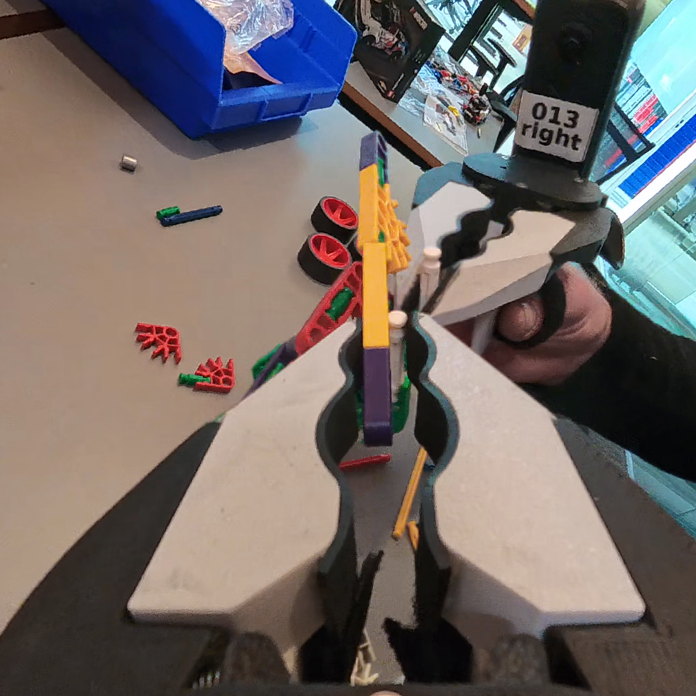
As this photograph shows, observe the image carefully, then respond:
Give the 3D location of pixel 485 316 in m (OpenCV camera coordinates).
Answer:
(0.060, -0.013, 0.212)

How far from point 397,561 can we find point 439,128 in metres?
1.784

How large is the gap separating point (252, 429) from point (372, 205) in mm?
86

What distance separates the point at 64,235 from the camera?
0.338m

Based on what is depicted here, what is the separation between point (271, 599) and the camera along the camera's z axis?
0.211 feet

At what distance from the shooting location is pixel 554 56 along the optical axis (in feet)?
0.774

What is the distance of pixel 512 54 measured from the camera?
11.410 ft

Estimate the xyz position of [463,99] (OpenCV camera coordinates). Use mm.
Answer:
(506, -1051, 2196)

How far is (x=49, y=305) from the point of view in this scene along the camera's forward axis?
0.995 feet

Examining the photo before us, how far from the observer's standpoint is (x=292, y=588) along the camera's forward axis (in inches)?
2.59

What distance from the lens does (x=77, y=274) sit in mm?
325

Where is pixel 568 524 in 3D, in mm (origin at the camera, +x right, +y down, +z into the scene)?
(33, 26, 70)

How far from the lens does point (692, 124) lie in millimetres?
4171

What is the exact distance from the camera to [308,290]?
42.6cm
